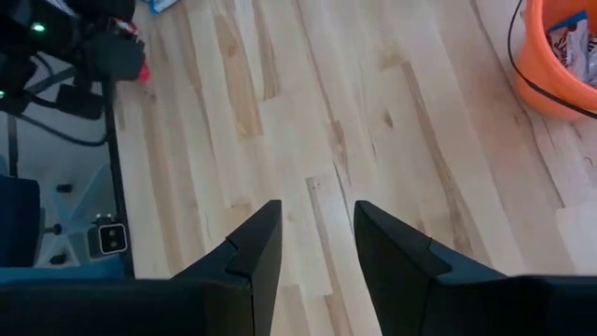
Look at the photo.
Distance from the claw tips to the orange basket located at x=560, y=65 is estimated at 24 centimeters.
